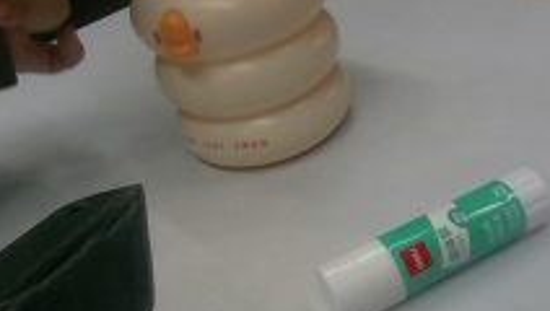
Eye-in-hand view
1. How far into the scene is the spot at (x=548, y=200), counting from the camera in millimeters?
210 millimeters
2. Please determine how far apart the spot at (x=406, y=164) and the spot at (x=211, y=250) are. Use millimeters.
105 millimeters
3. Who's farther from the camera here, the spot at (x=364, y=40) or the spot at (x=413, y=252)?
the spot at (x=364, y=40)
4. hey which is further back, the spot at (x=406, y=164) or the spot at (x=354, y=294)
the spot at (x=406, y=164)
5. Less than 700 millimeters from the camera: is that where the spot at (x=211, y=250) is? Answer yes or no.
yes
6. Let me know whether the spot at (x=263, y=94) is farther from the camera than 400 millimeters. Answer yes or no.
no
